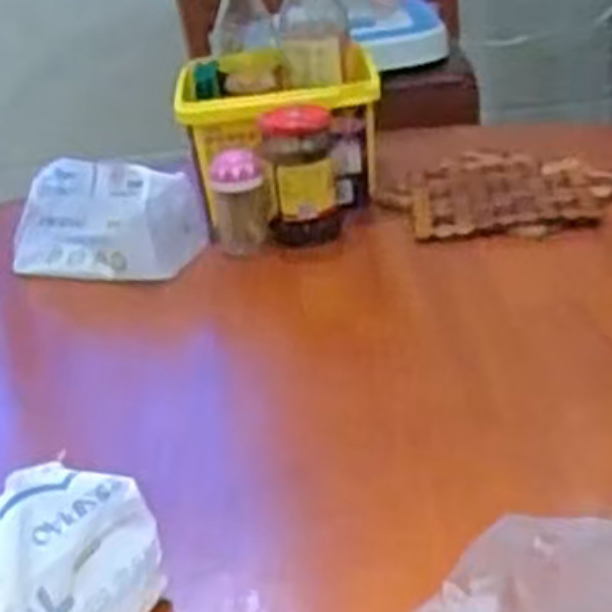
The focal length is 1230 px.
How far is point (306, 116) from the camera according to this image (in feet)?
3.52

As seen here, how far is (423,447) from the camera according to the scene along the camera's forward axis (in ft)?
2.47

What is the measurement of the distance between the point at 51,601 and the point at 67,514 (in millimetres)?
41

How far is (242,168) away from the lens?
108.6cm

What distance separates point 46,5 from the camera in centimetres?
209.4

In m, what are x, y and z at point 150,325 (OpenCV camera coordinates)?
(-0.125, 0.016, 0.994)

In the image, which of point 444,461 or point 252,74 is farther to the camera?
point 252,74

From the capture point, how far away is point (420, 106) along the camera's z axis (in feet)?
4.85

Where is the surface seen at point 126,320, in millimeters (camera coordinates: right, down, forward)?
(-146, 12, 1003)

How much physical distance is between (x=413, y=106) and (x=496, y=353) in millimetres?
667

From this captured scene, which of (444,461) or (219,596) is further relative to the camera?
(444,461)

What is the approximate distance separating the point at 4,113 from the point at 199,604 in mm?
1660

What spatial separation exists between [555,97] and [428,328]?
1264 mm

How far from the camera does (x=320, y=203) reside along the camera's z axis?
42.61 inches

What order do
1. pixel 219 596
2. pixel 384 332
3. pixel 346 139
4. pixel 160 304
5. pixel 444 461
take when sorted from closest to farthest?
pixel 219 596 < pixel 444 461 < pixel 384 332 < pixel 160 304 < pixel 346 139

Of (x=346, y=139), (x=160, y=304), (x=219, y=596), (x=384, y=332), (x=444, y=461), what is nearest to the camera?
(x=219, y=596)

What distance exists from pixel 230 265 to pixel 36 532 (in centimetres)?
52.6

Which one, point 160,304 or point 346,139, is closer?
point 160,304

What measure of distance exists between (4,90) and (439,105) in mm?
960

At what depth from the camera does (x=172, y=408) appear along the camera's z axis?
0.84m

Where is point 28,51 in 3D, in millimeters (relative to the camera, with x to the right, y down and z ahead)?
(-481, -441, 2125)

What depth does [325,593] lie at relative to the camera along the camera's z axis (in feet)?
2.11

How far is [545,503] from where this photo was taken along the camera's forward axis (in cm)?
67.8
